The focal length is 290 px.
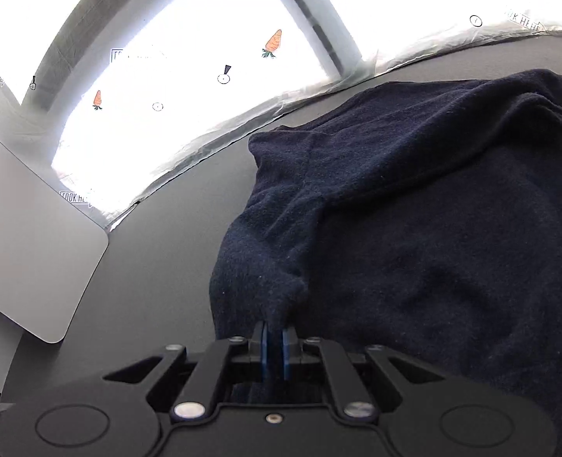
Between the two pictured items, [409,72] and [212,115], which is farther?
[212,115]

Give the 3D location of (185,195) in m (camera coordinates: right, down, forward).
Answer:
(-0.208, -0.076, 0.613)

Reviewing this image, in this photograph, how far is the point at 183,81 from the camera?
58.9 centimetres

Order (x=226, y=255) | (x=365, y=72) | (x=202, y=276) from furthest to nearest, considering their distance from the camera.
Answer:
(x=365, y=72)
(x=202, y=276)
(x=226, y=255)

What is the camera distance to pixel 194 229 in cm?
47.2

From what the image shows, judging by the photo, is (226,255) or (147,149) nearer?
(226,255)

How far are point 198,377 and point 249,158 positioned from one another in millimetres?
503

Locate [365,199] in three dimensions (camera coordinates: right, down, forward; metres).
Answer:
(0.081, -0.028, 0.269)

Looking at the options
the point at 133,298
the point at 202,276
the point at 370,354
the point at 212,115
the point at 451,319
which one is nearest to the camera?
the point at 370,354

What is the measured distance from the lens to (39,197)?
0.604m

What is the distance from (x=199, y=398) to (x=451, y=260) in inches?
7.85

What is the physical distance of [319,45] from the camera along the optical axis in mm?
494

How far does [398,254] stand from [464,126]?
153 mm

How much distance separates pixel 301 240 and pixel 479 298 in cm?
15.5

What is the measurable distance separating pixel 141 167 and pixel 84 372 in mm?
585

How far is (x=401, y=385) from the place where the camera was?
60 mm

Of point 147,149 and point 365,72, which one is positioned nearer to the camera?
point 365,72

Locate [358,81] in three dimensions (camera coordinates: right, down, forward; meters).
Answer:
(0.156, -0.299, 0.518)

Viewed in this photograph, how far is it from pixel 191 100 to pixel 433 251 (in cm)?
63.6

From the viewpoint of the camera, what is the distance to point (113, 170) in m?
0.758

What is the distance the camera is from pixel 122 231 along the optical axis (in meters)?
0.755

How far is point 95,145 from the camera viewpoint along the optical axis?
0.700m

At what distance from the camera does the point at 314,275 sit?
0.828ft
